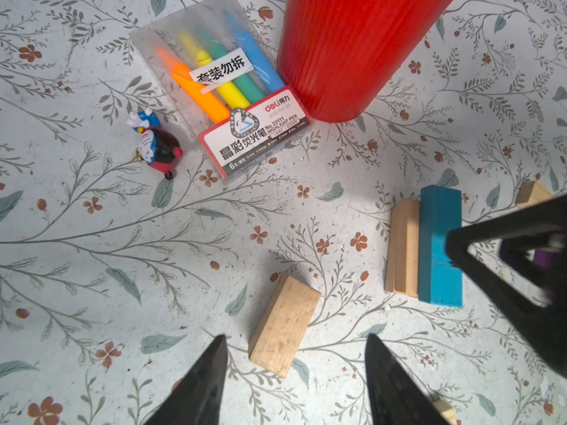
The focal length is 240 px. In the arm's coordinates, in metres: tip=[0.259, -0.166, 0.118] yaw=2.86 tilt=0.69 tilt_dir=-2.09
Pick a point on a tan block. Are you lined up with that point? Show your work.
Tan block: at (277, 337)
Going straight down, the gripper lands at: (271, 312)
Gap right in the picture ≈ 0.005 m
Gap up in the picture ≈ -0.016 m
Picture right, in the arm's axes = (cos(yaw), sin(yaw)) = (cos(2.86), sin(2.86)) = (-0.961, 0.278)
Picture up, in the arm's axes = (-sin(yaw), cos(yaw)) = (-0.278, -0.961)
Move = gap right × picture right + gap up × picture up = 0.005 × (-0.961, 0.278) + (-0.016) × (-0.278, -0.961) = (0.000, 0.017) m
Goal = tip + move = (0.259, -0.166) + (0.000, 0.017) = (0.259, -0.149) m
Length of the move = √(0.000² + 0.017²) = 0.017 m
Lined up (within 0.02 m)? 0.017 < 0.02, so yes
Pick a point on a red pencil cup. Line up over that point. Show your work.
Red pencil cup: at (348, 41)
Going straight down, the gripper lands at: (271, 312)
Gap right in the picture ≈ 0.041 m
Gap up in the picture ≈ 0.162 m
Picture right, in the arm's axes = (cos(yaw), sin(yaw)) = (cos(2.86), sin(2.86)) = (-0.961, 0.278)
Picture up, in the arm's axes = (-sin(yaw), cos(yaw)) = (-0.278, -0.961)
Move = gap right × picture right + gap up × picture up = 0.041 × (-0.961, 0.278) + 0.162 × (-0.278, -0.961) = (-0.084, -0.144) m
Goal = tip + move = (0.259, -0.166) + (-0.084, -0.144) = (0.175, -0.310) m
Length of the move = √((-0.084)² + (-0.144)²) = 0.167 m
Lined up before moving (within 0.02 m)? 0.167 ≥ 0.02, so no
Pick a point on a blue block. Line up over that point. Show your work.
Blue block: at (440, 278)
Going straight down, the gripper lands at: (271, 312)
Gap right in the picture ≈ 0.129 m
Gap up in the picture ≈ 0.021 m
Picture right, in the arm's axes = (cos(yaw), sin(yaw)) = (cos(2.86), sin(2.86)) = (-0.961, 0.278)
Picture up, in the arm's axes = (-sin(yaw), cos(yaw)) = (-0.278, -0.961)
Move = gap right × picture right + gap up × picture up = 0.129 × (-0.961, 0.278) + 0.021 × (-0.278, -0.961) = (-0.130, 0.016) m
Goal = tip + move = (0.259, -0.166) + (-0.130, 0.016) = (0.129, -0.150) m
Length of the move = √((-0.130)² + 0.016²) = 0.131 m
Lined up before moving (within 0.02 m)? 0.131 ≥ 0.02, so no
